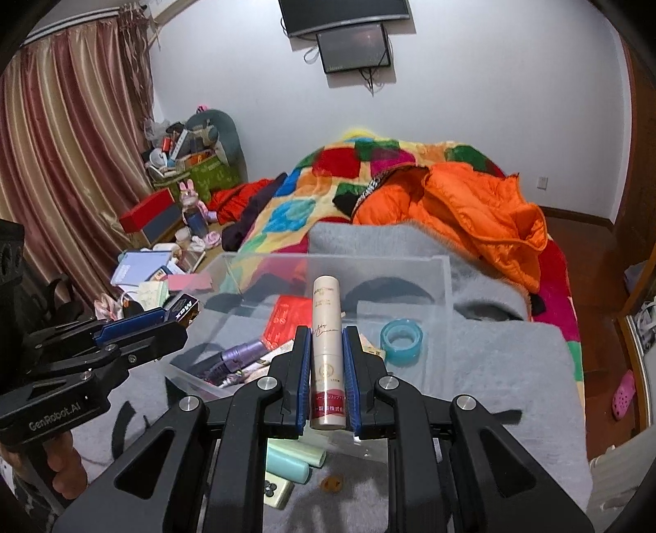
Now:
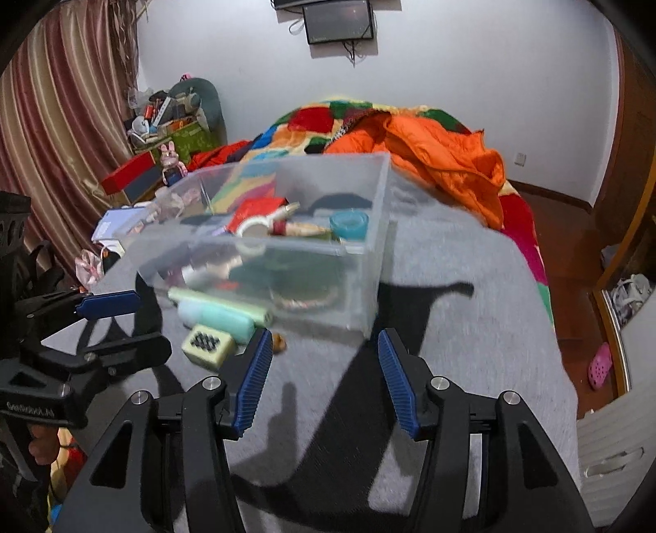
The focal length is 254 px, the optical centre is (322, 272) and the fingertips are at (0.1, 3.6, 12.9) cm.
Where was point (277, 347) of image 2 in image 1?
[334, 489]
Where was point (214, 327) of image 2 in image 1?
[268, 469]
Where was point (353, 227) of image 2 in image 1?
[405, 347]
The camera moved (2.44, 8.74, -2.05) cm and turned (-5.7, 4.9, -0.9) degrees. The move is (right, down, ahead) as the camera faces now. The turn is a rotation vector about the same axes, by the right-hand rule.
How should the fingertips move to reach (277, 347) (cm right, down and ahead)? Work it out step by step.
Match in image 1: (334, 489)
Lens distortion: too large to triangulate
Depth ≈ 16.5 cm
Right of the camera ≈ -3.1 cm
Down from the camera ≈ 5.1 cm
Offset = (right, down, depth) − fingertips = (-3.1, 5.1, 16.5) − (0.1, 3.6, 12.9) = (-3.2, 1.5, 3.6) cm
Would closing now pinch that exact spot? no
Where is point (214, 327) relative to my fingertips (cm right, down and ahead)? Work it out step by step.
Match in image 1: (268, 469)
Lens distortion: too large to triangulate
Depth ≈ 16.7 cm
Right of the camera ≈ -7.8 cm
Down from the camera ≈ 4.0 cm
Offset = (right, down, depth) − fingertips = (-7.8, 4.0, 16.7) − (0.1, 3.6, 12.9) = (-7.9, 0.4, 3.8) cm
Would closing now pinch that exact spot? no
